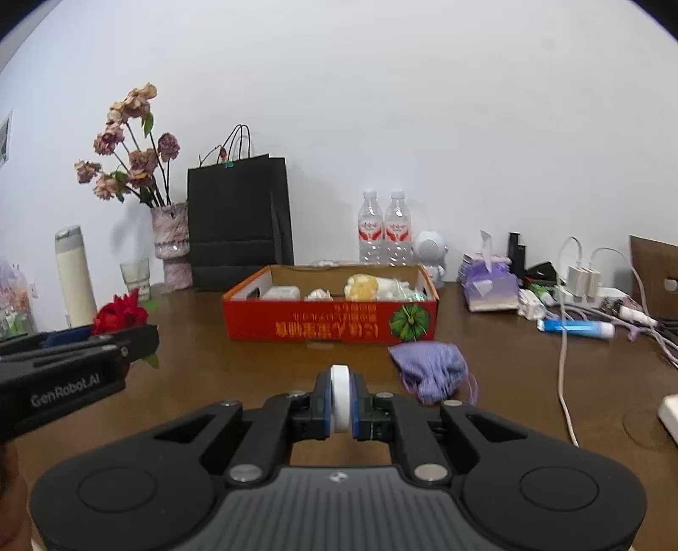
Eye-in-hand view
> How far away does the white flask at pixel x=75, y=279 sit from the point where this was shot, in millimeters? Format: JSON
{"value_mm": 410}
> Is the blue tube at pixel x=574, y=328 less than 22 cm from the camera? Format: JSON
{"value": false}
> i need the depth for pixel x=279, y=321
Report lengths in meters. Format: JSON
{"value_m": 0.465}
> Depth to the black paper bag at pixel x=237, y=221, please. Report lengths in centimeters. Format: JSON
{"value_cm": 70.5}
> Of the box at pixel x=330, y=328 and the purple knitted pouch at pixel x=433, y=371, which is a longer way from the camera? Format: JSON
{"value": "box"}
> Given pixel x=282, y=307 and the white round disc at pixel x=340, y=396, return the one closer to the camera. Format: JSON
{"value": "white round disc at pixel x=340, y=396"}
